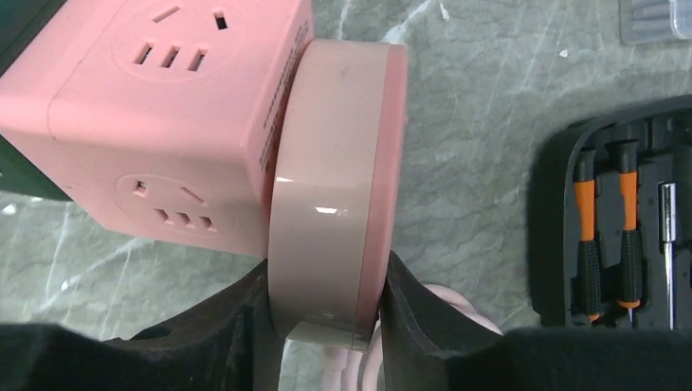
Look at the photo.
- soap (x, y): not in this picture
- pink cube position in the image: column 149, row 114
- the point at column 143, row 178 camera distance: 9.7cm
- viewer distance to the pink disc at pixel column 338, row 170: 9.7cm
